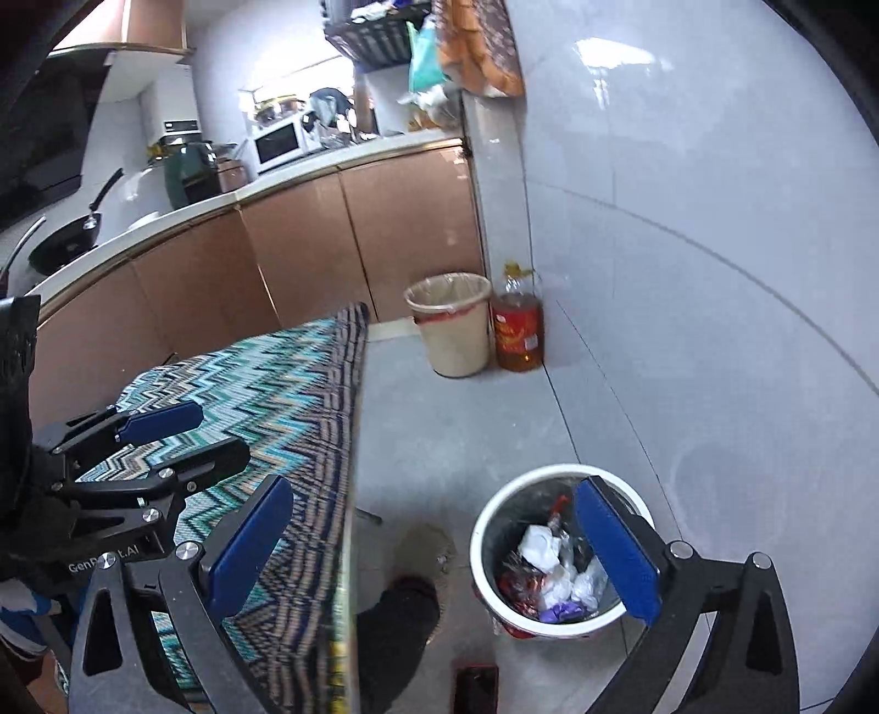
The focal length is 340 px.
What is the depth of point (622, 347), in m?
0.467
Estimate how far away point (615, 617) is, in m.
0.279
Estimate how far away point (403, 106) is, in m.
1.241
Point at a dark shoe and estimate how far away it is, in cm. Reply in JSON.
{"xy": [398, 604], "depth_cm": 43.5}
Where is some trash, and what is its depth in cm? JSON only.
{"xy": [549, 566], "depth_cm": 43.7}
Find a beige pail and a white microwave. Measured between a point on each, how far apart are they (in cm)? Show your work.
Beige pail: pixel (456, 330), depth ≈ 100.0 cm
White microwave: pixel (277, 144), depth ≈ 130.0 cm
Offset in the image plane ≈ 139.9 cm
Depth offset = 130.0 - 100.0 = 30.0 cm
Straight-line distance = sqrt(offset in the image plane^2 + depth offset^2) = sqrt(139.9^2 + 30.0^2) = 143.1 cm
